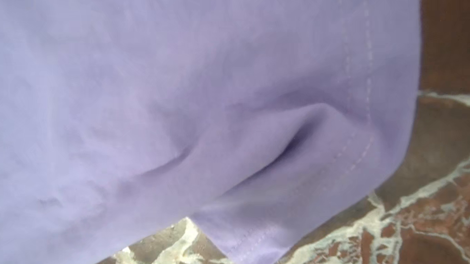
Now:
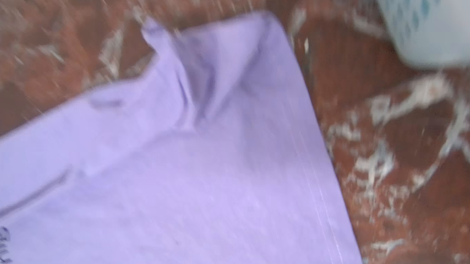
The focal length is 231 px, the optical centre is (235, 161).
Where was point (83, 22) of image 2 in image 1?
out of view
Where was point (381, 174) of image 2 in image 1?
out of view
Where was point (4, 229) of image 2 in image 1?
out of view
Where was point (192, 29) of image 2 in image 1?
out of view
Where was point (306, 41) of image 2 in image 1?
out of view
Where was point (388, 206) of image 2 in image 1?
out of view
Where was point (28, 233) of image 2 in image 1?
out of view
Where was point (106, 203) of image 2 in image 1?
out of view
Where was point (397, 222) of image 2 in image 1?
out of view
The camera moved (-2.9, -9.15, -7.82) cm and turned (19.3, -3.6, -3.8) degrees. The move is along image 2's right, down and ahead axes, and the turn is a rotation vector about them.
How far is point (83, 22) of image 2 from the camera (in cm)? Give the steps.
Same point in image 1: out of view, so can't triangulate
Depth by eye ≈ 20.3 cm
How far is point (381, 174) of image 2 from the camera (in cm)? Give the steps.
Same point in image 1: out of view, so can't triangulate
Depth by eye ≈ 16.2 cm
